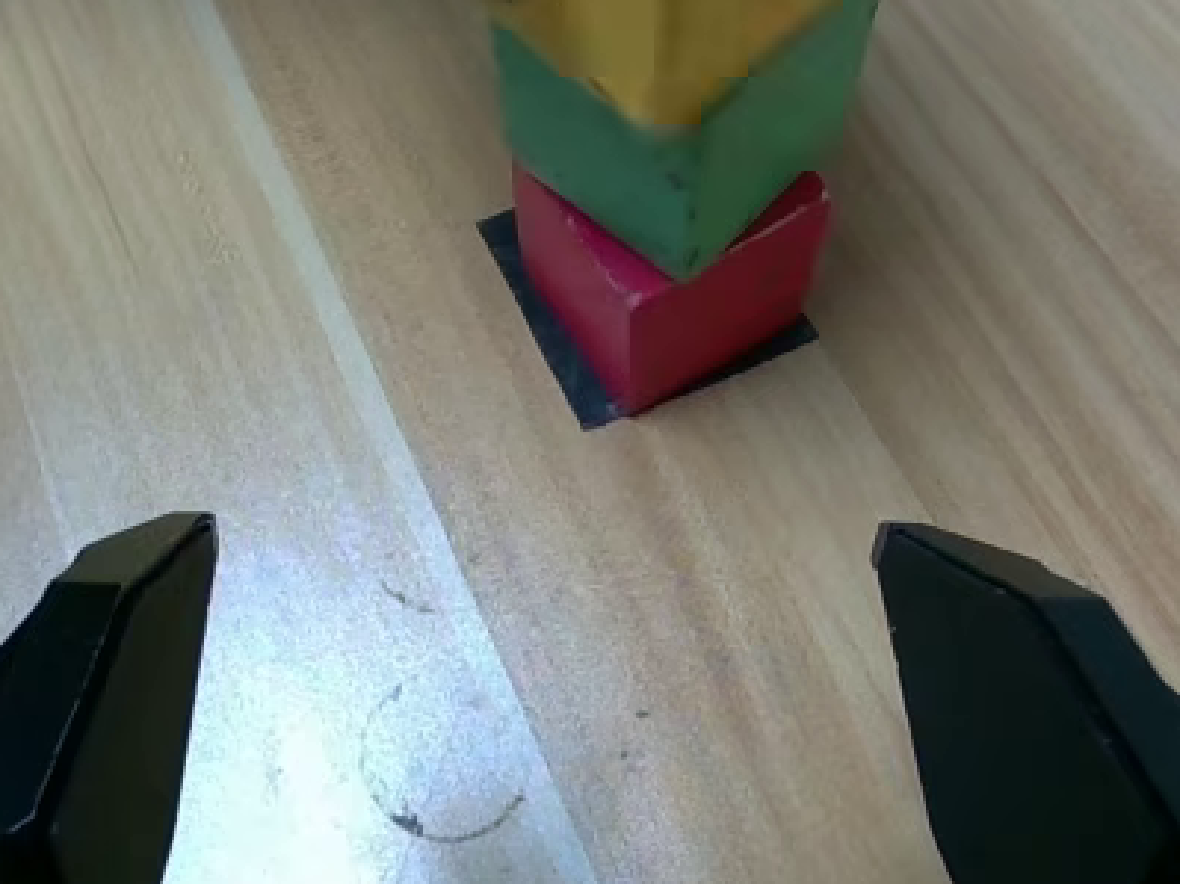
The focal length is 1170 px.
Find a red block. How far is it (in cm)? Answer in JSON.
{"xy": [652, 332], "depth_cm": 19.8}
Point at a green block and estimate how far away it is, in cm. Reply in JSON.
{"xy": [678, 190], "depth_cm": 16.6}
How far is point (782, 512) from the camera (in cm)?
21.1
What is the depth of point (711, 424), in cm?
22.0
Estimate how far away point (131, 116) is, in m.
0.27
